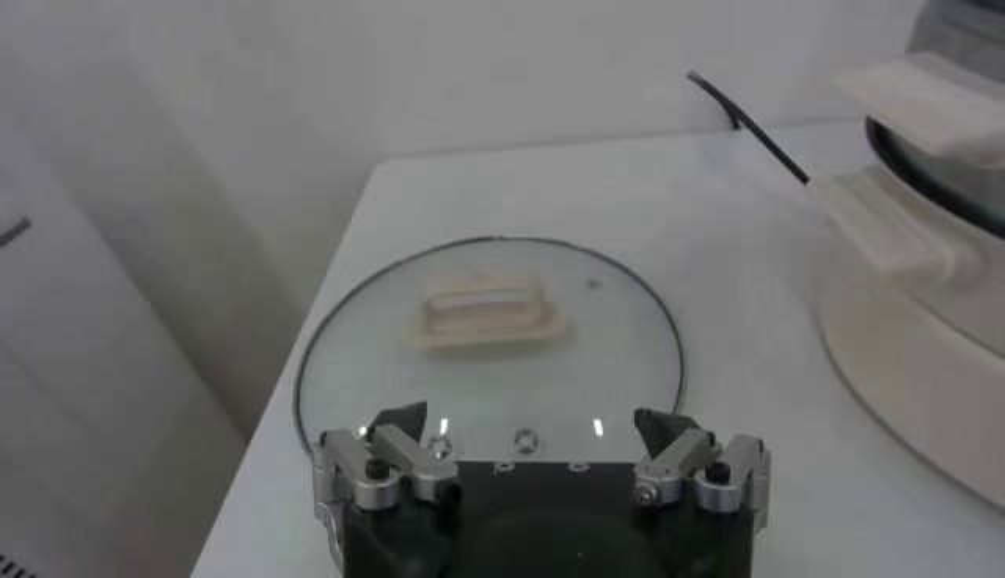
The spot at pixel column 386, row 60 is 11.5 centimeters above the tabletop.
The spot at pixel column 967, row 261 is 12.9 centimeters above the tabletop.
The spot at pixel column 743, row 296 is 0.0 centimeters above the tabletop.
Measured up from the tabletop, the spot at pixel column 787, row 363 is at 0.0 centimeters.
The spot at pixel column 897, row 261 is 12.7 centimeters above the tabletop.
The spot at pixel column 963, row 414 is 5.2 centimeters above the tabletop.
